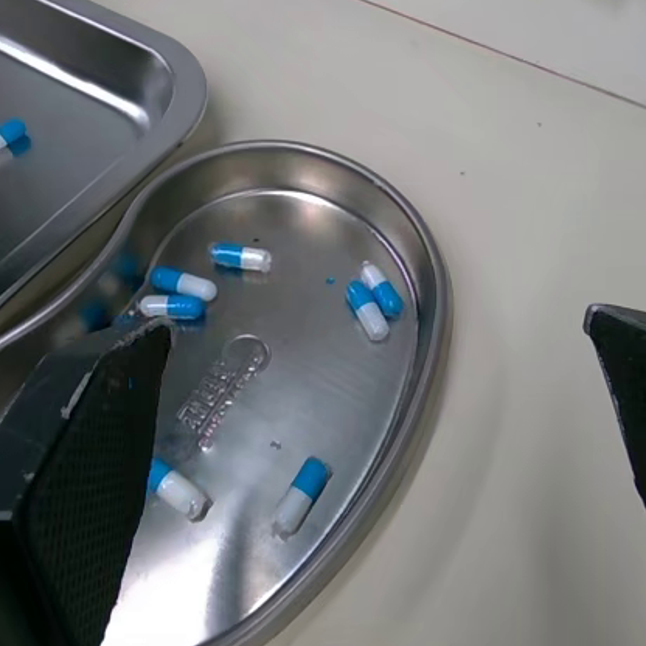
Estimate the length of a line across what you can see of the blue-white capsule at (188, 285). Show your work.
Real size ≈ 2.3 cm
Edge pixels: (151, 274), (216, 293)
Size in pixels = sqrt((216 - 151)^2 + (293 - 274)^2) = 68 px
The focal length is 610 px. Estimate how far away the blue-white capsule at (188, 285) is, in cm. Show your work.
Distance = focal length * real size / size in pixels = 610 * 2.3 / 68 = 20.6 cm
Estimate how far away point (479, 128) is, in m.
0.249
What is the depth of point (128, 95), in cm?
25.3
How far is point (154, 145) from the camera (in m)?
0.213
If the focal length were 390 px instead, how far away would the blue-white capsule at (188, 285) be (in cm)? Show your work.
Distance = focal length * real size / size in pixels = 390 * 2.3 / 68 = 13.2 cm
